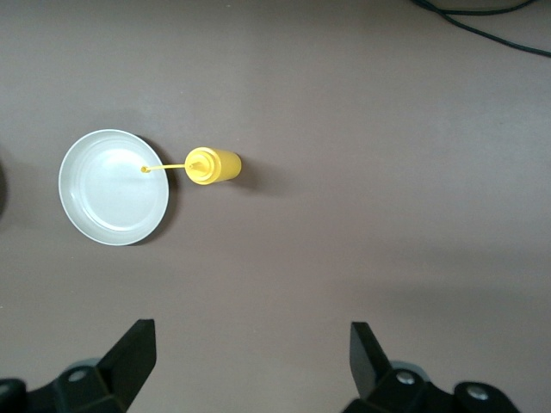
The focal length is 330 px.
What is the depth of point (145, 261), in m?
0.598
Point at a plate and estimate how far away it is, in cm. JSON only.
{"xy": [115, 202], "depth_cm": 58.6}
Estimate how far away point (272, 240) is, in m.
0.566
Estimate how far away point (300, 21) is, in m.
0.523
